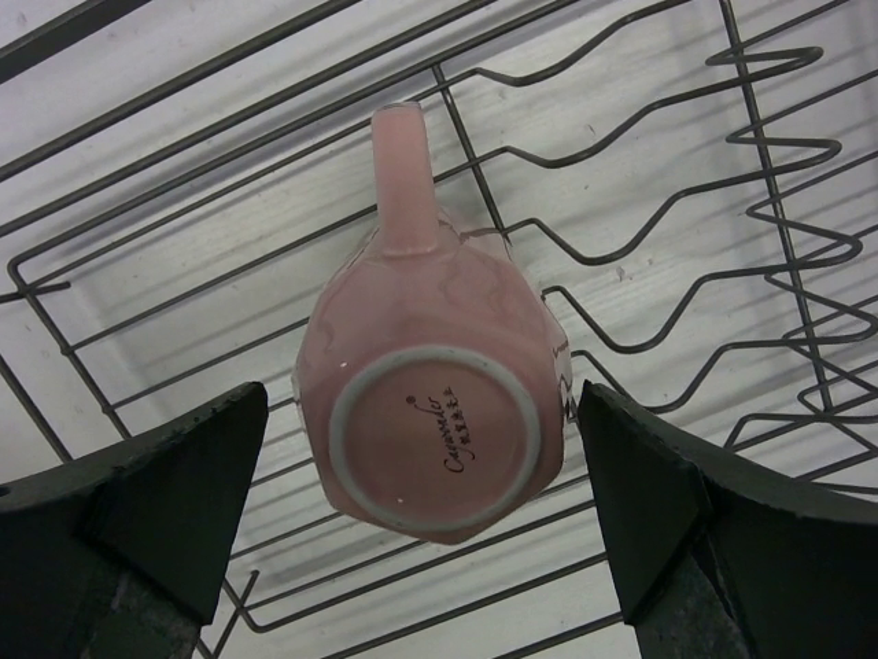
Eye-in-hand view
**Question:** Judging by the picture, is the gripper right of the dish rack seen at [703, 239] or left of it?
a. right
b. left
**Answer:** b.

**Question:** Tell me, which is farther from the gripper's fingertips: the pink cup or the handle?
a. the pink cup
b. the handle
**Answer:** b.

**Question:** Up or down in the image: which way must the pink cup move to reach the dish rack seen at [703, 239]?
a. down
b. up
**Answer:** b.

